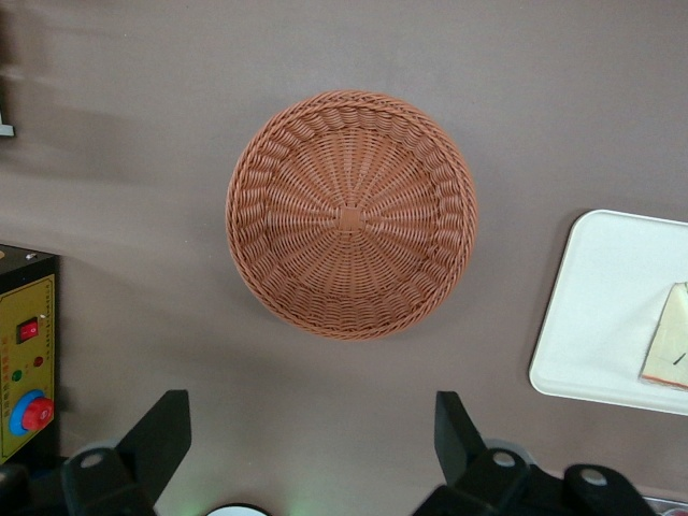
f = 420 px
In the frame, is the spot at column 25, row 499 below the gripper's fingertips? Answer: Yes.
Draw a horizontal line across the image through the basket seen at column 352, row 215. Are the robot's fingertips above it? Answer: No.
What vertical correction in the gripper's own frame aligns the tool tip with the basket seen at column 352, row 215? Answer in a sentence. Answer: For the arm to point straight at the basket seen at column 352, row 215, its up/down shift in the gripper's own frame is 51 mm up.
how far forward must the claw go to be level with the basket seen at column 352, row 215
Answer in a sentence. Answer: Depth-wise, along the approach, the basket seen at column 352, row 215 lies in front of the fingers by 374 mm.
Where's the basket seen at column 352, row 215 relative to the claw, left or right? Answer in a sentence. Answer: The side of the gripper that the basket seen at column 352, row 215 is on is the right.
